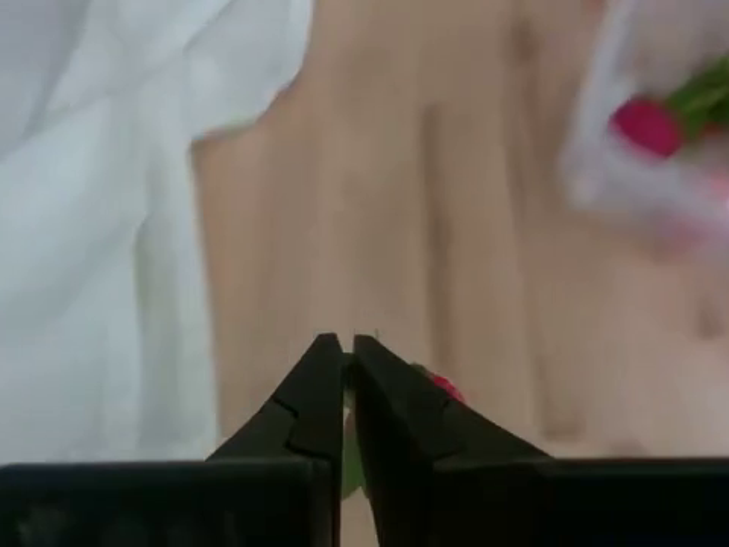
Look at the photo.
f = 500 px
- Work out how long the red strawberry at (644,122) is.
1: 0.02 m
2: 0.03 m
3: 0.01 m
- 2: 0.03 m
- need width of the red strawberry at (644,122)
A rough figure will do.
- 0.02 m
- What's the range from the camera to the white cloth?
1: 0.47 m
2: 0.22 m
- 2: 0.22 m
